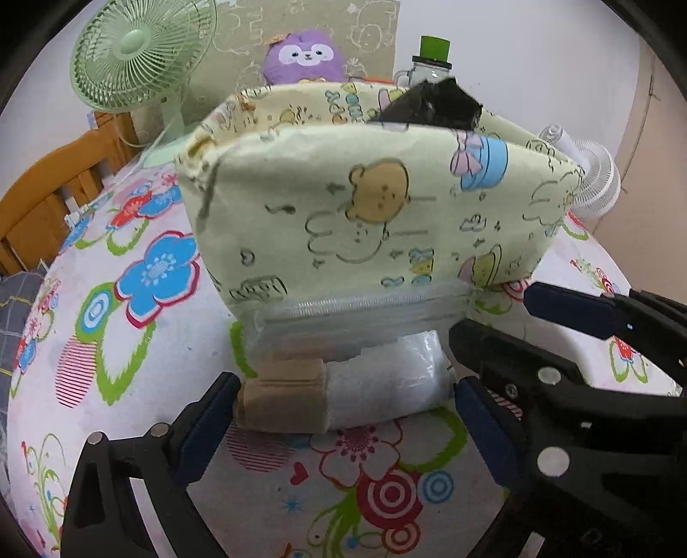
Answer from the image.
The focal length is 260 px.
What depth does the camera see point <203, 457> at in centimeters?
Approximately 6.9 cm.
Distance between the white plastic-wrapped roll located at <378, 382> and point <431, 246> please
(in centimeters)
Approximately 6.0 cm.
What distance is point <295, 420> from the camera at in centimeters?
Approximately 9.7 cm.
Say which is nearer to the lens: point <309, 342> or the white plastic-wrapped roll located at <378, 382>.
The white plastic-wrapped roll located at <378, 382>.
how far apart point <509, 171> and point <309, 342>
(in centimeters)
Approximately 11.9 cm.
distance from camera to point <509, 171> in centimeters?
Approximately 7.9 cm.
